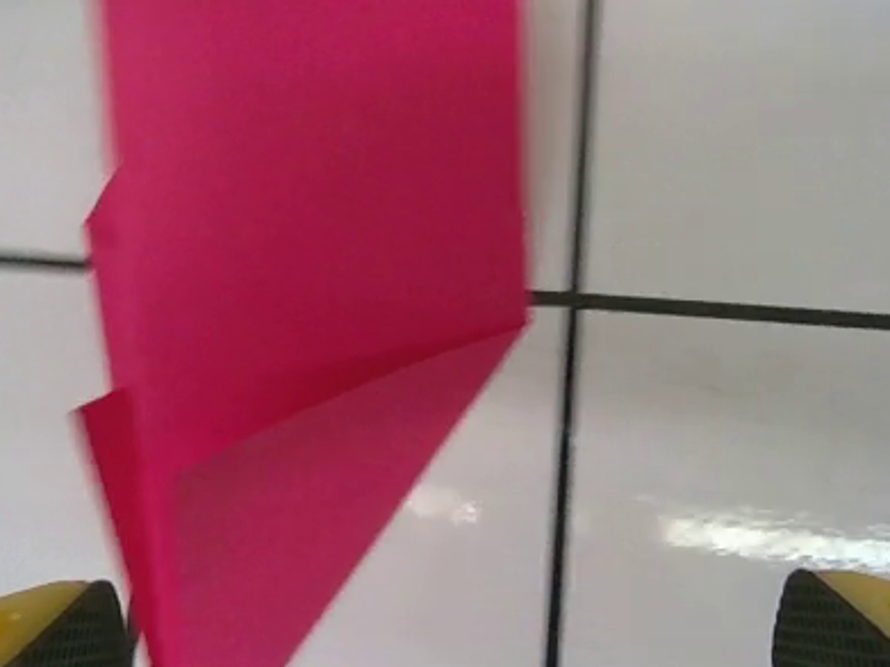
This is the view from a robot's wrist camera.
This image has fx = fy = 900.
axial distance tip to the pink paper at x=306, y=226: 11 cm
the pink paper horizontal side vs hand: Left
